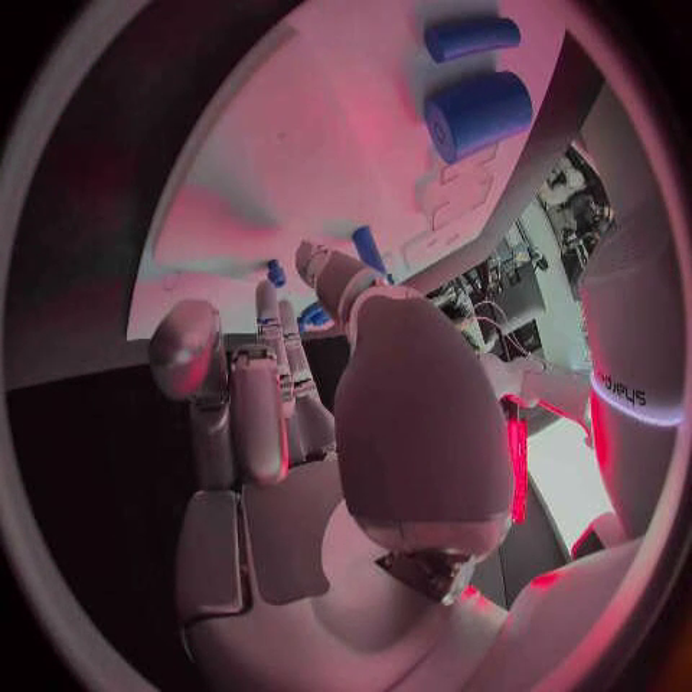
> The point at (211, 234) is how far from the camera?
9.3 centimeters
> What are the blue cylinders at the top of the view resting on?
A white tabletop or board
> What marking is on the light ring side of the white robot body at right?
It has dark lettering that looks like "sharpa", seen tilted and nearly upside down.
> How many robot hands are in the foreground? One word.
One
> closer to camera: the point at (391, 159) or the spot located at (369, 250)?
the point at (391, 159)
